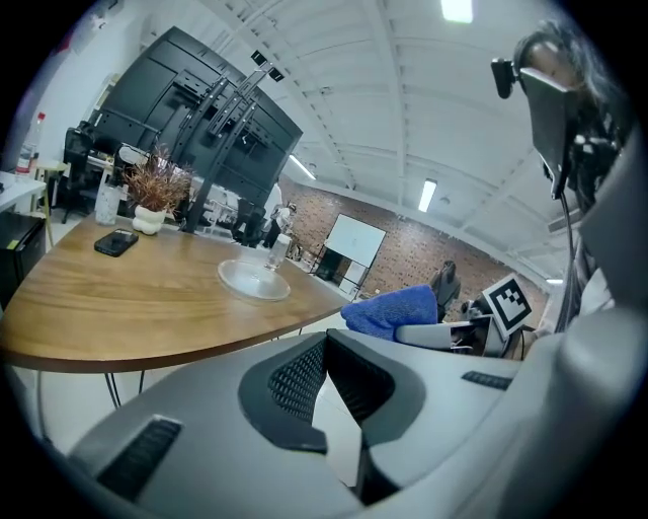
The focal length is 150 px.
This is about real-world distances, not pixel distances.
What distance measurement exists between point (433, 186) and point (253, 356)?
2.791 meters

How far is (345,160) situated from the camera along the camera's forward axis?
121.82 inches

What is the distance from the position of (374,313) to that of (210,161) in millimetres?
999

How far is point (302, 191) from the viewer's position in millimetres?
4623

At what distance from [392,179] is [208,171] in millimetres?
3384

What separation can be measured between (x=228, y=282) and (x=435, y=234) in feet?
13.912

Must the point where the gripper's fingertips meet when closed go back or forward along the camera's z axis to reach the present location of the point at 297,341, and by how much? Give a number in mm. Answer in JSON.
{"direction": "back", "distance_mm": 21}

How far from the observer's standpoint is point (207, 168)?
0.624m

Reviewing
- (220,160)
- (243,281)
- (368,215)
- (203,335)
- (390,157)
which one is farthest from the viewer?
(368,215)

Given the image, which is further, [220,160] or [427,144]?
[427,144]

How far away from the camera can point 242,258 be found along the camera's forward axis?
60.6 cm

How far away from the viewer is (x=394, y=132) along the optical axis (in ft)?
5.830

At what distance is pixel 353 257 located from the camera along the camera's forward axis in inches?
128.10

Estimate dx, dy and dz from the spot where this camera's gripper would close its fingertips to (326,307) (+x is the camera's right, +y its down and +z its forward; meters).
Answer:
(-0.002, 0.134, 0.453)

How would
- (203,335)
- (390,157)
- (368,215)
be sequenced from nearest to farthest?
1. (203,335)
2. (390,157)
3. (368,215)

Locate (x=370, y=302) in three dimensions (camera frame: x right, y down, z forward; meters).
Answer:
(0.078, 0.077, 0.253)

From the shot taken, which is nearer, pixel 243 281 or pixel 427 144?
pixel 243 281

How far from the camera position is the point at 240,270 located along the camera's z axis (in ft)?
1.598

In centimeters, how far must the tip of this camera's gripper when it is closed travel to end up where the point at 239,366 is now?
7.1

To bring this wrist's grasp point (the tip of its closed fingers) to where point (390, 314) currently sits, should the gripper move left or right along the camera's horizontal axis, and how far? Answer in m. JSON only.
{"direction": "right", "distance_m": 0.100}

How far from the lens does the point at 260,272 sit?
56.1 centimetres

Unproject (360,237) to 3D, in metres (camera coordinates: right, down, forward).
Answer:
(0.779, -0.444, 3.247)

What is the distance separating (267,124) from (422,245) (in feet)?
12.628

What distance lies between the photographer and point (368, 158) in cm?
268.6

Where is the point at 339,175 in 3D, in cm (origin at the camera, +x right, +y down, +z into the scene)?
(39.4, -222.0, 381.7)

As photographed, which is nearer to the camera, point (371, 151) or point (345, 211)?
point (371, 151)

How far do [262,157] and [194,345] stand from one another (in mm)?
1083
